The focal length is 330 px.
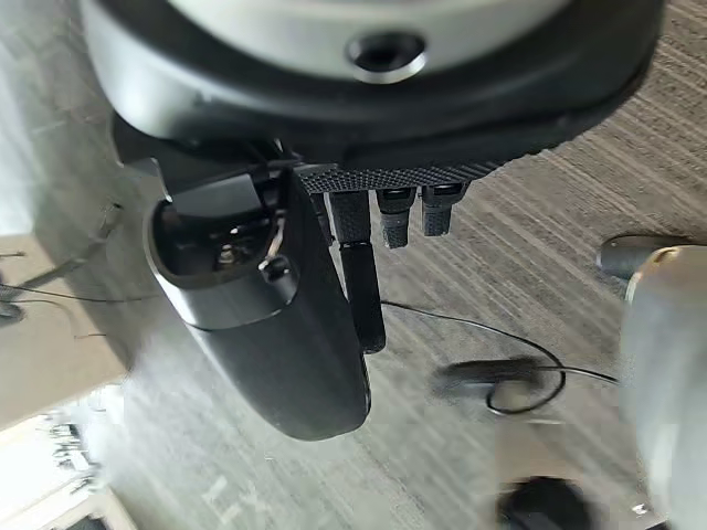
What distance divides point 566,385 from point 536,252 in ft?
0.876

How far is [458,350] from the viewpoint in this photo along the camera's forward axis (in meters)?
0.739

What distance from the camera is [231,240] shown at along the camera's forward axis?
0.065 m

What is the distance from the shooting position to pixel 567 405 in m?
0.649

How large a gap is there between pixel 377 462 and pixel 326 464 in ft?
0.711

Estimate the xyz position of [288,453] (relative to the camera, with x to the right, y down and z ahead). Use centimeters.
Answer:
(-22.4, 62.9, 118.3)

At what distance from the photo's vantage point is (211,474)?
1.548 m

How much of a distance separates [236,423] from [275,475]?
0.811 ft

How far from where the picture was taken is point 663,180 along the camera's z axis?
501 millimetres

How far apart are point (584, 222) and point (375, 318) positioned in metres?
0.572

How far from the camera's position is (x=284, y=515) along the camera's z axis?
1.288m

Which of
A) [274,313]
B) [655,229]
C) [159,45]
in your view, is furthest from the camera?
[655,229]

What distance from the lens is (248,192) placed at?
0.061 m

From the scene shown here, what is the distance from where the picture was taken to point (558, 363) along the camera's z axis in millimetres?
640

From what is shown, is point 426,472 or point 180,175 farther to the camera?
point 426,472

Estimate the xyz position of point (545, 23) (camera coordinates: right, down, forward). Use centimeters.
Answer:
(2.7, -3.6, 4.7)

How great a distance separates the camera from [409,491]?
0.911 meters

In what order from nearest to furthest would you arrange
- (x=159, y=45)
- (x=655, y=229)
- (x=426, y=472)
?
1. (x=159, y=45)
2. (x=655, y=229)
3. (x=426, y=472)

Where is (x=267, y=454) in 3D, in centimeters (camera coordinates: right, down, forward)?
(-31.7, 67.2, 125.8)

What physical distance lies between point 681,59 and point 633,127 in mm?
99

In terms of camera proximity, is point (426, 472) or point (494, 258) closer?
point (494, 258)
